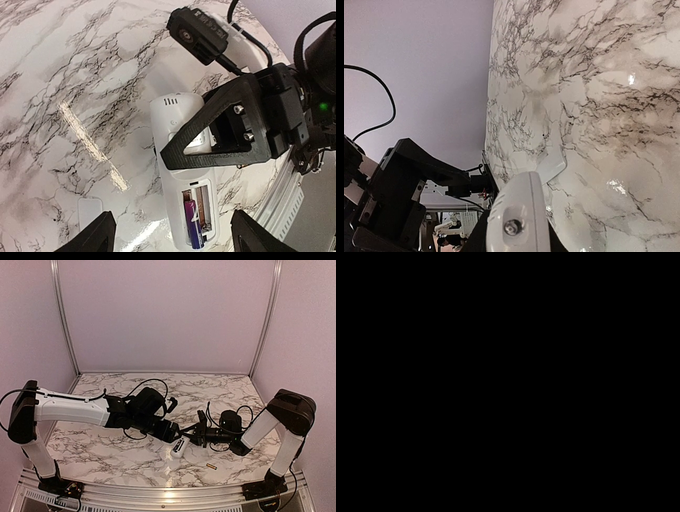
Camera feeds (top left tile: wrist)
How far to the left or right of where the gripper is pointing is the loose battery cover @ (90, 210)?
left 9.1 centimeters
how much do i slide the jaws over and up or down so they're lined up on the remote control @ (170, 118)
left 0.2 centimeters, up 4.2 centimeters
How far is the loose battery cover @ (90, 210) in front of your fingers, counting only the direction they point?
5.4 centimeters
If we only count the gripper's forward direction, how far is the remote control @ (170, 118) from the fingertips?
5.6 centimeters
